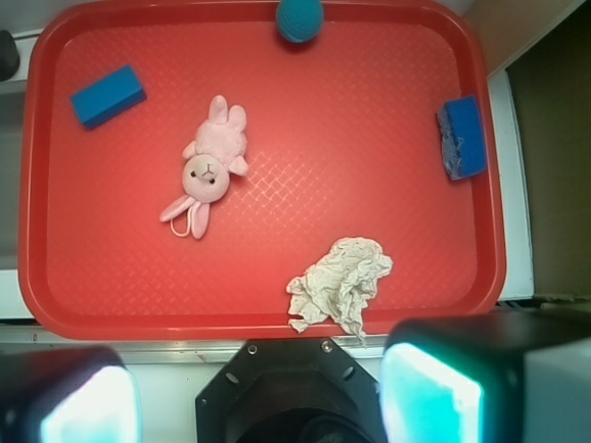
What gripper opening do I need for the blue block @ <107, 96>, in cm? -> 3.3 cm
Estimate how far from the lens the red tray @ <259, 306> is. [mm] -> 279 mm
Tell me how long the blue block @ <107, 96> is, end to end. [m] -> 0.060 m
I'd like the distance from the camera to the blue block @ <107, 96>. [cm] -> 27.5 cm
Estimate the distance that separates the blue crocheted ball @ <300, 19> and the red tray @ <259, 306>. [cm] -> 24.1 cm
